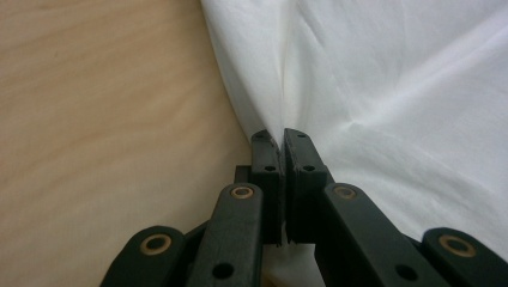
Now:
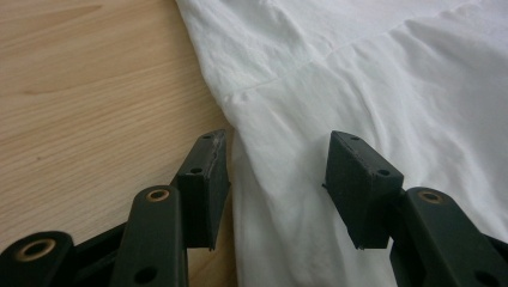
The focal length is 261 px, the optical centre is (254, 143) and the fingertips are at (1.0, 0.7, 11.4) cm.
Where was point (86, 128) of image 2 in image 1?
[93, 32]
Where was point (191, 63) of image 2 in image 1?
out of view
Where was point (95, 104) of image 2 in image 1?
[99, 15]
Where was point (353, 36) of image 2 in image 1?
out of view
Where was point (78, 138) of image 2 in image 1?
[87, 39]
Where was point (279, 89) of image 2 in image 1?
out of view
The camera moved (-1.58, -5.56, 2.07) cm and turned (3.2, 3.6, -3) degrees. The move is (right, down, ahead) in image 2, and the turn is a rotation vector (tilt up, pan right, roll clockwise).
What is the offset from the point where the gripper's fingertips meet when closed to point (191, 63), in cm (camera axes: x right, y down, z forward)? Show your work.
Same point in image 1: out of view, so can't triangulate
Depth: about 15.0 cm
Right of the camera = (x - centre x) * depth / focal length = (191 - 254) * 15.0 / 261 = -3.6 cm
Down from the camera = (y - centre y) * depth / focal length = (63 - 143) * 15.0 / 261 = -4.6 cm
Offset = (right, down, depth) - fingertips = (-3.6, -4.6, 15.0) - (1.0, 0.7, 11.4) = (-4.6, -5.3, 3.6) cm
Between the fingers? no
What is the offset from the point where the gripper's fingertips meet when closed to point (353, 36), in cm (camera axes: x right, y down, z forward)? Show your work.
Same point in image 1: out of view, so can't triangulate
Depth: about 18.2 cm
Right of the camera: about 7.0 cm
Down from the camera: about -7.6 cm
Offset = (right, down, depth) - fingertips = (7.0, -7.6, 18.2) - (1.0, 0.7, 11.4) = (6.0, -8.3, 6.8) cm
Between the fingers? no
